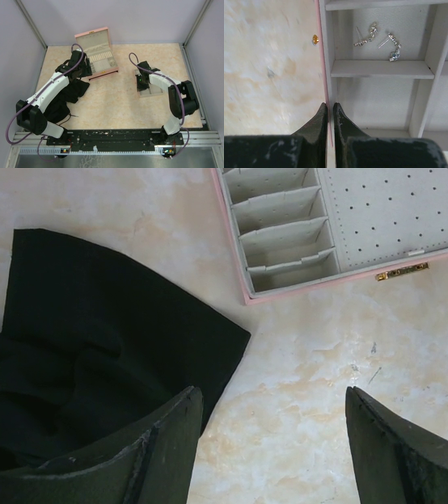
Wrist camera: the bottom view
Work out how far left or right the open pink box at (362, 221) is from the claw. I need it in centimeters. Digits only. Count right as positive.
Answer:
6.0
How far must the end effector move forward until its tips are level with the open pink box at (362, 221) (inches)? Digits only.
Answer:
5.4
